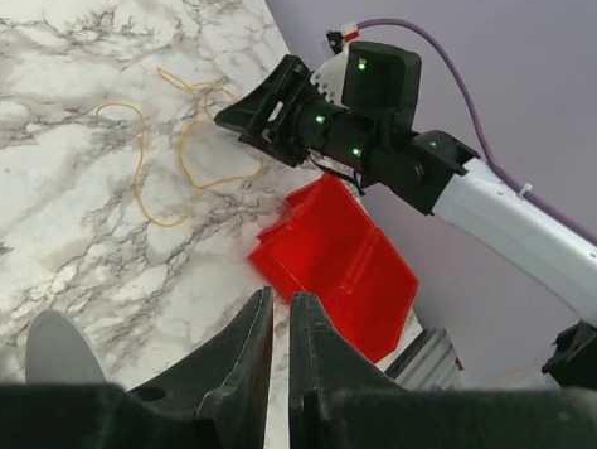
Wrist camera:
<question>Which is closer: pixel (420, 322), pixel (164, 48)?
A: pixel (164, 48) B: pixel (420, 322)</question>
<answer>A: pixel (164, 48)</answer>
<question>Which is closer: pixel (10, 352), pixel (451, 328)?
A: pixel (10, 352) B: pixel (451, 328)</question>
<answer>A: pixel (10, 352)</answer>
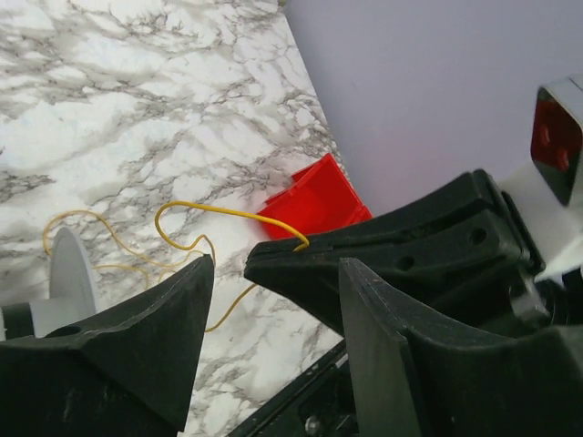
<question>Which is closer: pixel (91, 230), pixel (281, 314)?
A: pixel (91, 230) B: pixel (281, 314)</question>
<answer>A: pixel (91, 230)</answer>
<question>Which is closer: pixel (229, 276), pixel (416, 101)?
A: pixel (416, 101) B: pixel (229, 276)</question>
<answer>B: pixel (229, 276)</answer>
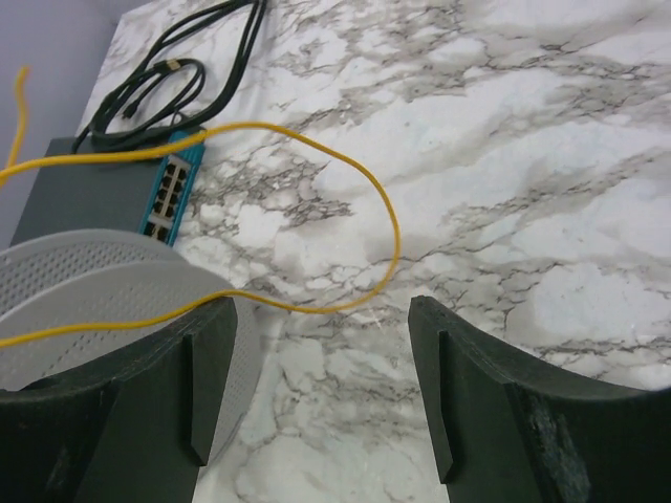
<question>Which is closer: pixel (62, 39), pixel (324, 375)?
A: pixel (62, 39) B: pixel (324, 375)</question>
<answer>B: pixel (324, 375)</answer>
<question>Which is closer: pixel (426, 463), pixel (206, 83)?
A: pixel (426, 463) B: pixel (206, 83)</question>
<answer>A: pixel (426, 463)</answer>
